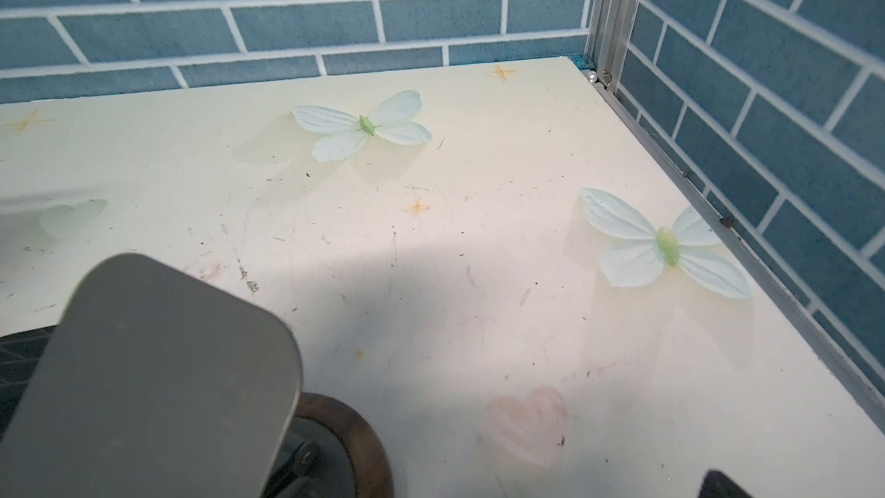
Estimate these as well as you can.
**Question:** Give the distance from the end effector fingertips to the wooden-based stand at pixel (372, 487). Use centimeters.
**Answer:** Approx. 7 cm

